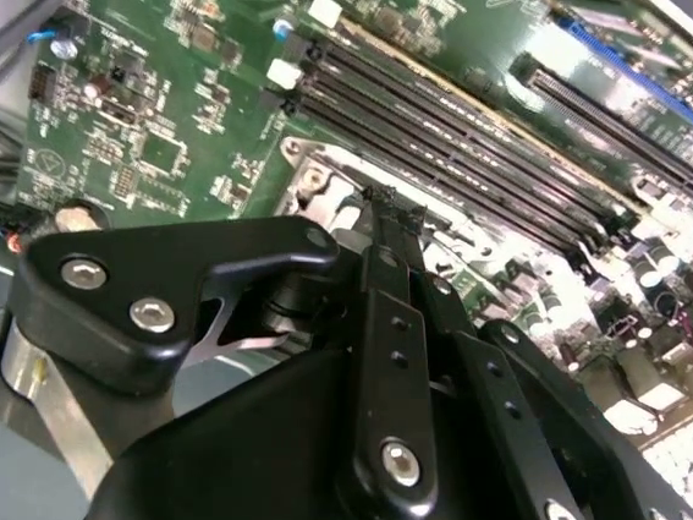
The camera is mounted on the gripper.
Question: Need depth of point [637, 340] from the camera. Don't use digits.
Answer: Two hundred twenty-three millimetres

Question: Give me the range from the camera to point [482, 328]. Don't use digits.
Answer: One hundred nineteen millimetres

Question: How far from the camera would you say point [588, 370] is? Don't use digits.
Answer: Two hundred forty-nine millimetres

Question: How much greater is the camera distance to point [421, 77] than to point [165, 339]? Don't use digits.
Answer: Ninety-six millimetres

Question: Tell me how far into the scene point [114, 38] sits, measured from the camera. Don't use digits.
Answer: One hundred sixty-nine millimetres

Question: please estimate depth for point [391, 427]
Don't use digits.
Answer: Sixty-seven millimetres

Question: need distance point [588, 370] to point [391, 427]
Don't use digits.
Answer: Two hundred nineteen millimetres

